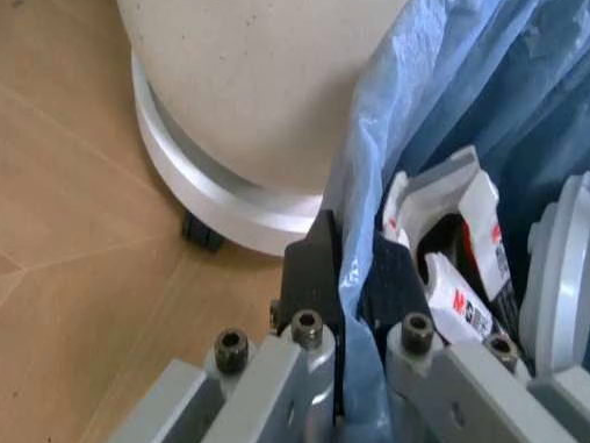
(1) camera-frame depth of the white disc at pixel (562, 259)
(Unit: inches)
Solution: 6.6 inches
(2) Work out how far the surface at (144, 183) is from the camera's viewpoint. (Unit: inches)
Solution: 20.1 inches
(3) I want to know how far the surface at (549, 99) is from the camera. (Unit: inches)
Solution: 7.4 inches
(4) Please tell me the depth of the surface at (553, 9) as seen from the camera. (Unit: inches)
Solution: 6.5 inches
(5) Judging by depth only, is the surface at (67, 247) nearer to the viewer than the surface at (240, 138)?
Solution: no
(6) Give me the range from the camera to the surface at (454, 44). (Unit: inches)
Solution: 5.8 inches
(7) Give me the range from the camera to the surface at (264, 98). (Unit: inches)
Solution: 11.3 inches
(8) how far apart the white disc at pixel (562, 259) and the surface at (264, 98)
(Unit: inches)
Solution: 8.1 inches
